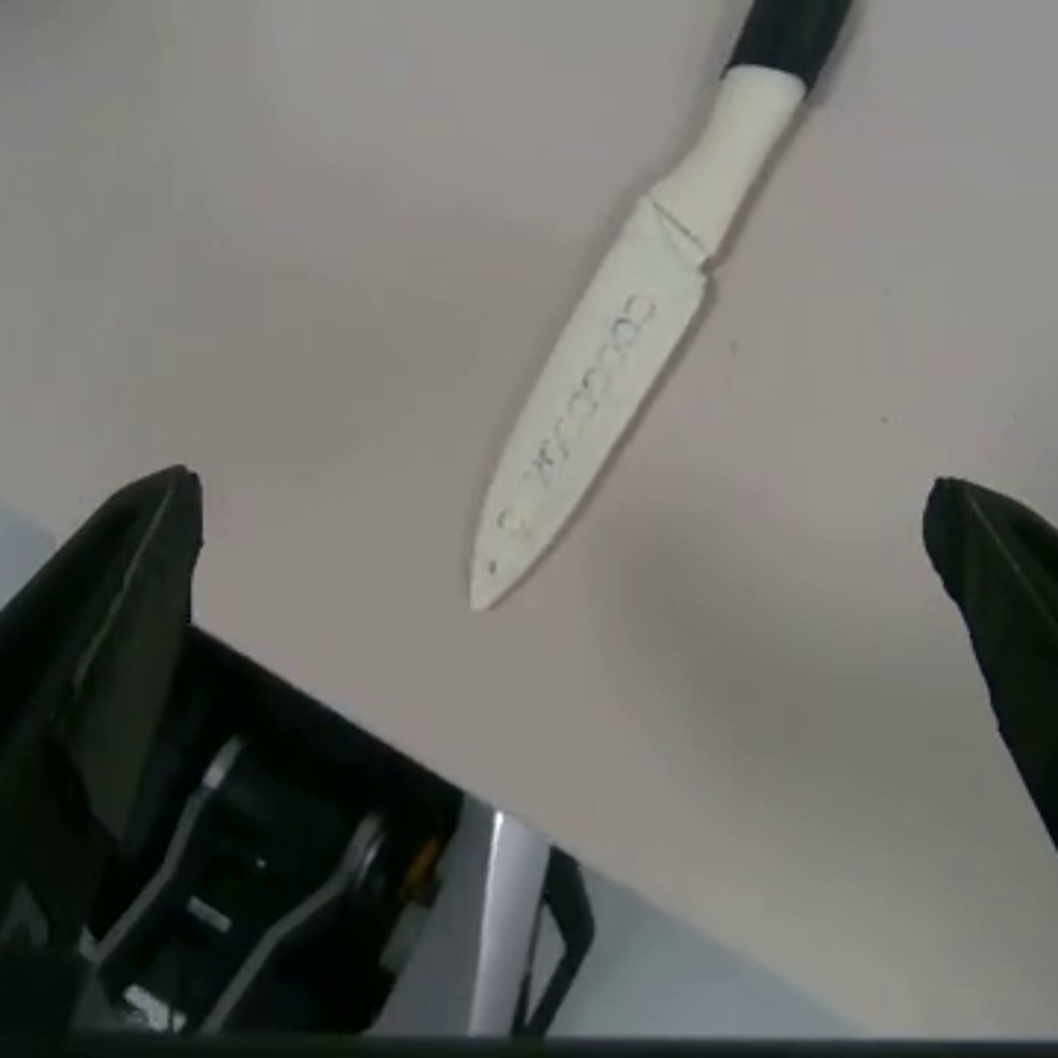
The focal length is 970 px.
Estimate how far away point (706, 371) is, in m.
0.248
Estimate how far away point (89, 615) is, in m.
0.093
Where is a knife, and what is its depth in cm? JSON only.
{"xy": [627, 336], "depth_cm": 24.6}
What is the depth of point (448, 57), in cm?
26.2
